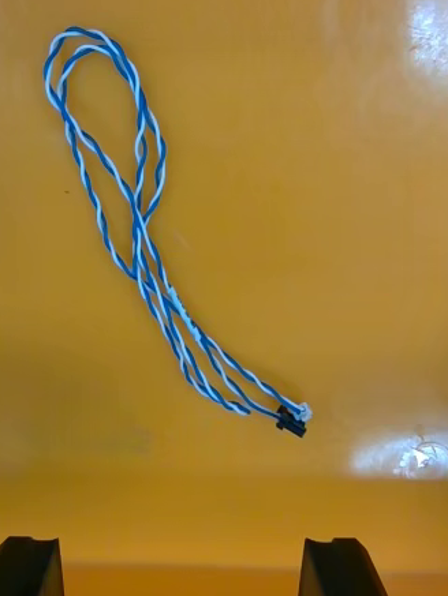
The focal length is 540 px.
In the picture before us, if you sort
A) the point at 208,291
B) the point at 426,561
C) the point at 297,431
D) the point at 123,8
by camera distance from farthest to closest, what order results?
the point at 426,561, the point at 297,431, the point at 208,291, the point at 123,8

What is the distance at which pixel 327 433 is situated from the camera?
8.07 inches

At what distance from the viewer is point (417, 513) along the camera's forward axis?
0.718 ft

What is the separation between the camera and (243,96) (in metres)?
0.16

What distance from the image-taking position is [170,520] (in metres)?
0.22

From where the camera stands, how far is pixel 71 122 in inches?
6.25

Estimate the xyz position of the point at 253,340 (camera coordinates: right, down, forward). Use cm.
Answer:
(1.0, 1.5, 19.1)

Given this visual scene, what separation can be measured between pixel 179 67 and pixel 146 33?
13mm

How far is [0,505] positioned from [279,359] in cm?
13.0

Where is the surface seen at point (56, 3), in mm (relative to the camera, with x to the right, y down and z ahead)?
(-48, -86, 151)

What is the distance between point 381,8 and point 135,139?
8.0 cm

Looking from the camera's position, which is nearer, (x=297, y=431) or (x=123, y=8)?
(x=123, y=8)

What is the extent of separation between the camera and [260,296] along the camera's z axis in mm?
185

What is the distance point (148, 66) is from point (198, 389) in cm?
11.0

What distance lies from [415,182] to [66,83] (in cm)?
11.2

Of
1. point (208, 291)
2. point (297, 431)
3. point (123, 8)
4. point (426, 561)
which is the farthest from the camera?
point (426, 561)

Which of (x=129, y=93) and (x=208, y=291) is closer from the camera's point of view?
(x=129, y=93)

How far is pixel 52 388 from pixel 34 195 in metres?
0.07

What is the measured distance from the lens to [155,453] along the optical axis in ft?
0.68

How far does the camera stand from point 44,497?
0.703ft

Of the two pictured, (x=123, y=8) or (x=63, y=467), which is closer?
(x=123, y=8)

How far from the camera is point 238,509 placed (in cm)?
21.7

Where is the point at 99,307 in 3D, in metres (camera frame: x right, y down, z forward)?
(-0.044, 0.003, 0.186)
